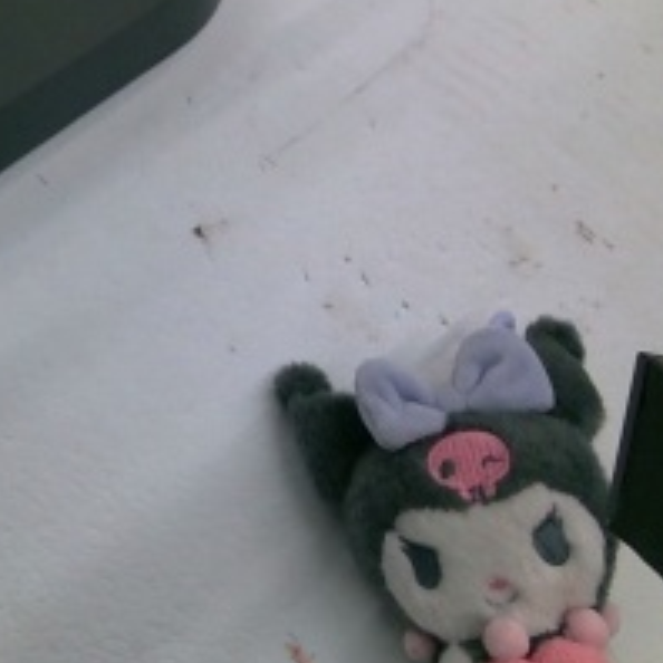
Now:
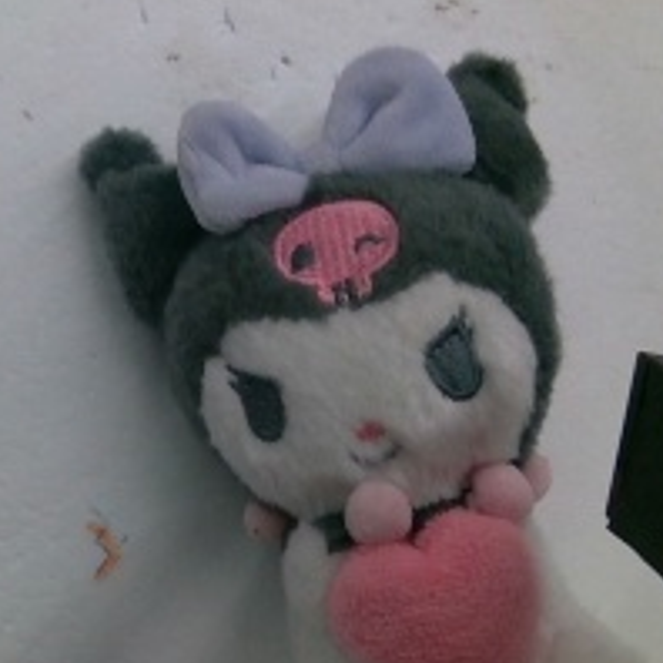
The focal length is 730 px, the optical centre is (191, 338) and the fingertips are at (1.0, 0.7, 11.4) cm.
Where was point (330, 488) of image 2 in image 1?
[471, 621]
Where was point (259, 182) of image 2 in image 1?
[414, 416]
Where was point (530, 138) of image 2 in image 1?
[589, 382]
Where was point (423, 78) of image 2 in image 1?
[517, 351]
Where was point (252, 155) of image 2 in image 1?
[405, 395]
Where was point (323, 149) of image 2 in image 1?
[453, 393]
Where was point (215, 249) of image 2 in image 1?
[388, 460]
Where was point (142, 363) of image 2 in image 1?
[319, 526]
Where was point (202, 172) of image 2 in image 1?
[377, 409]
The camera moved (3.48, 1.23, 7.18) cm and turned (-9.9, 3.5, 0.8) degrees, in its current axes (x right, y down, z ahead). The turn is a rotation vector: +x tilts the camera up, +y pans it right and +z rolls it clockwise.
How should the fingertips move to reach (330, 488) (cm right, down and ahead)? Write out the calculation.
Match in image 1: (471, 621)
Lens distortion: small
With the camera's turn undone = (471, 621) rotated by (9.9, -3.5, -0.8) degrees = (412, 476)
Disparity in x = 412 - 330 = 82 px
Pixels from centre = 412 - 191 = 221 px
Depth = (focal length × move right - pixels from centre × move ahead) / disparity = (730 × 3.48 - 221 × 7.18) / 82 = (2540.4 - 1586.78) / 82 = 953.62 / 82 = 11.6 cm
Right of the camera = (x - centre x) × depth / focal length = (330 - 191) × 11.6 / 730 = 2.2 cm
Down from the camera = (y - centre y) × depth / focal length = (488 - 338) × 11.6 / 730 = 2.4 cm
From the fingertips = (right, down, depth) - fingertips = (2.2, 2.4, 11.6) - (1.0, 0.7, 11.4) = (1.2, 1.7, 0.2) cm
Is that point where the fingertips would close? maybe
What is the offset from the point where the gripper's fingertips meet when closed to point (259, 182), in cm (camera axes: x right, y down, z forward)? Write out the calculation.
Match in image 1: (414, 416)
Lens distortion: small
With the camera's turn undone = (414, 416) rotated by (9.9, -3.5, -0.8) degrees = (366, 286)
Disparity in x = 366 - 259 = 107 px
Pixels from centre = 366 - 191 = 175 px
Depth = (focal length × move right - pixels from centre × move ahead) / disparity = (730 × 3.48 - 175 × 7.18) / 107 = (2540.4 - 1256.5) / 107 = 1283.9 / 107 = 12.0 cm
Right of the camera = (x - centre x) × depth / focal length = (259 - 191) × 12.0 / 730 = 1.1 cm
Down from the camera = (y - centre y) × depth / focal length = (182 - 338) × 12.0 / 730 = -2.6 cm
From the fingertips = (right, down, depth) - fingertips = (1.1, -2.6, 12.0) - (1.0, 0.7, 11.4) = (0.1, -3.3, 0.6) cm
Is that point where the fingertips would close? no
